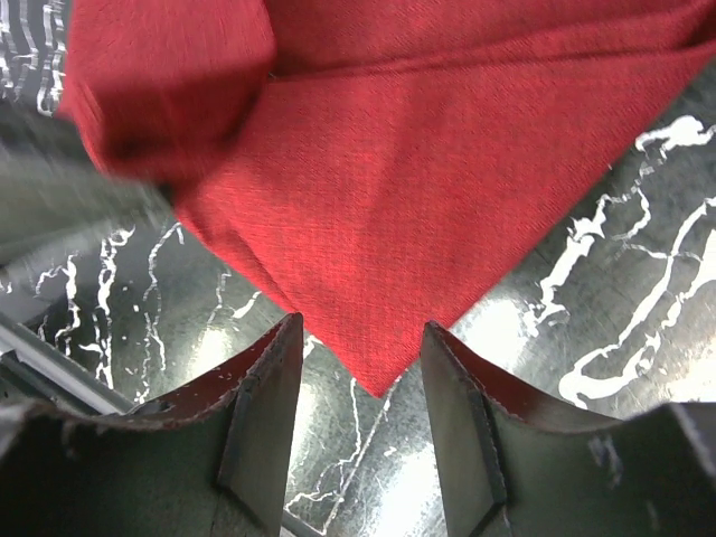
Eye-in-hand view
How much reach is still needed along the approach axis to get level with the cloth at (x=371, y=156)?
roughly 83 mm
